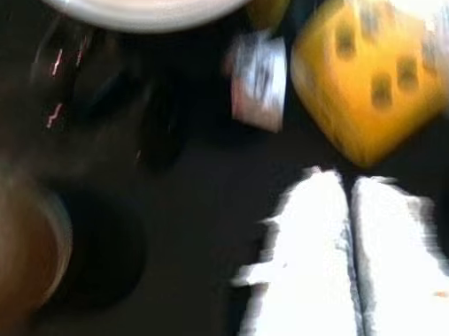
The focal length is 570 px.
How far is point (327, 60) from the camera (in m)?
0.22
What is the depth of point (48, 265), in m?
0.22
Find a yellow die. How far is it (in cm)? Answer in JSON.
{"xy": [368, 85], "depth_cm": 21.7}
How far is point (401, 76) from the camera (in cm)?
21.9
